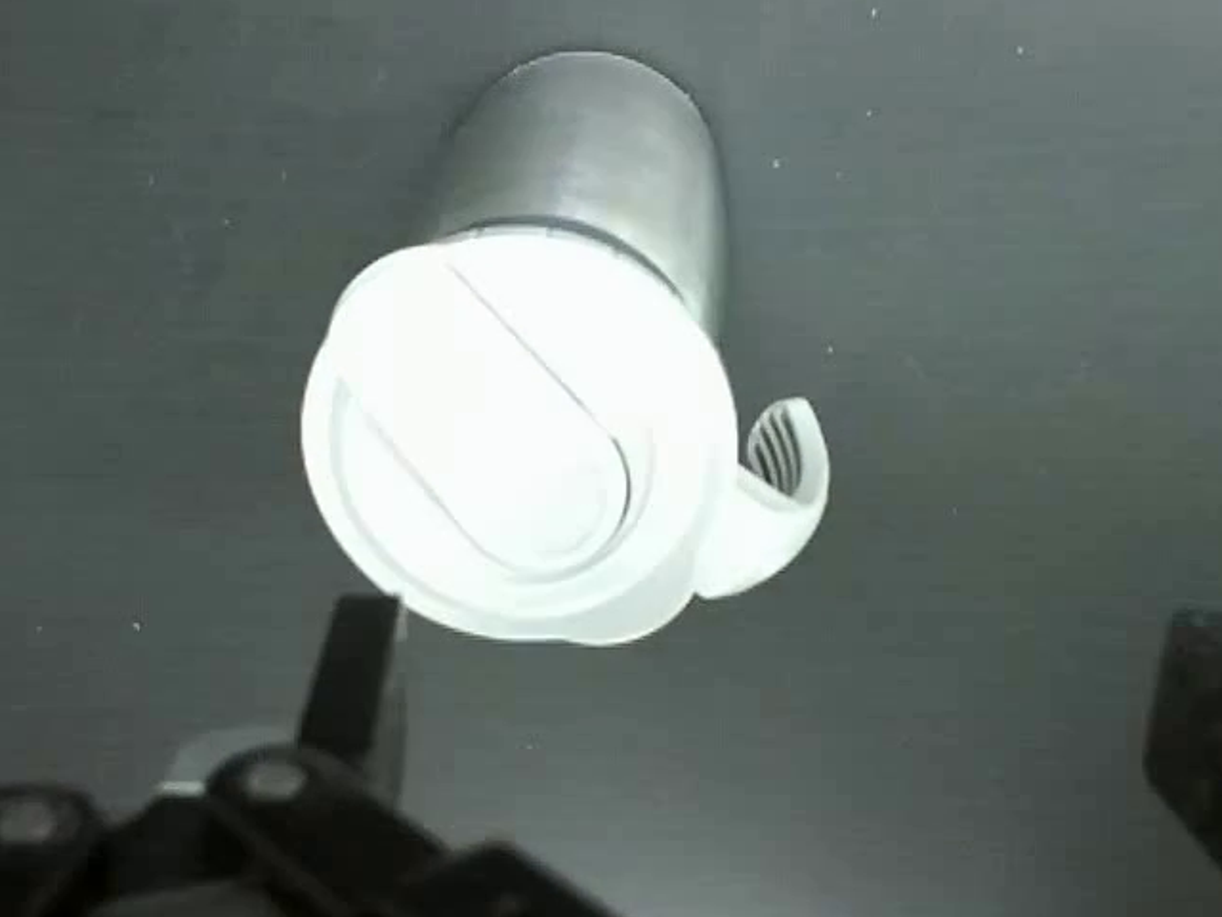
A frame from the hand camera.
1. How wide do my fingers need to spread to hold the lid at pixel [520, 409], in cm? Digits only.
8.4
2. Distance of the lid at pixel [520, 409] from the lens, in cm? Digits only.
26.8
